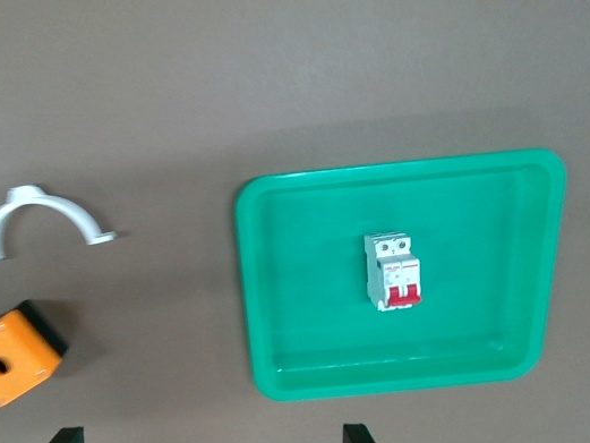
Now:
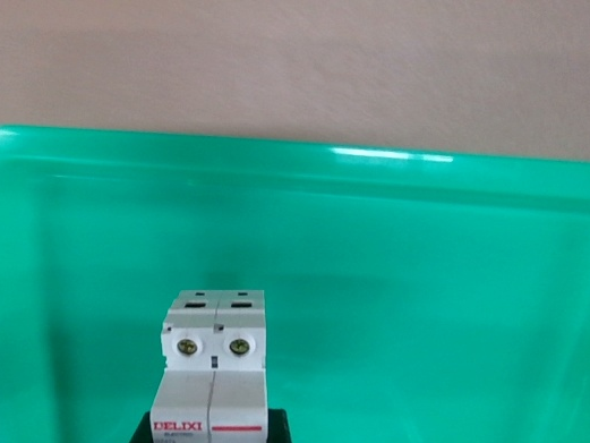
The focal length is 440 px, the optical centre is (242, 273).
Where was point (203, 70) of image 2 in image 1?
[336, 139]
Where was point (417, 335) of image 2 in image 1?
[447, 243]
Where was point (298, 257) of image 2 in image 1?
[386, 215]
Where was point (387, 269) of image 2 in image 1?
[428, 213]
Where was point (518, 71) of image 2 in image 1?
[471, 117]
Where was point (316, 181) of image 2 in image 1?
[392, 178]
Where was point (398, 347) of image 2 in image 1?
[438, 250]
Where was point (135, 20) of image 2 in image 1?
[304, 122]
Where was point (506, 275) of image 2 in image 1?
[483, 206]
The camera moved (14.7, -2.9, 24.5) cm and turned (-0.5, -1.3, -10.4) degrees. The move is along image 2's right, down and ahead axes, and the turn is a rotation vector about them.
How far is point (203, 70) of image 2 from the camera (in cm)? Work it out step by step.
Match in image 1: (336, 139)
Lens distortion: small
With the camera's turn undone = (336, 139) rotated by (0.5, 1.3, 10.4) degrees = (370, 154)
Disparity in x = 370 - 203 = 167 px
Pixels from centre = 370 - 242 = 128 px
Depth = (focal length * move right - pixels from centre * move ahead) / disparity = (440 * 14.7 - 128 * 24.5) / 167 = (6468 - 3136) / 167 = 3332 / 167 = 20.0 cm
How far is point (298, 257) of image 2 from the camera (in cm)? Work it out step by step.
Match in image 1: (386, 215)
Lens distortion: small
With the camera's turn undone = (386, 215) rotated by (0.5, 1.3, 10.4) degrees = (406, 239)
Disparity in x = 406 - 298 = 108 px
Pixels from centre = 406 - 242 = 164 px
Depth = (focal length * move right - pixels from centre * move ahead) / disparity = (440 * 14.7 - 164 * 24.5) / 108 = (6468 - 4018) / 108 = 2450 / 108 = 22.7 cm
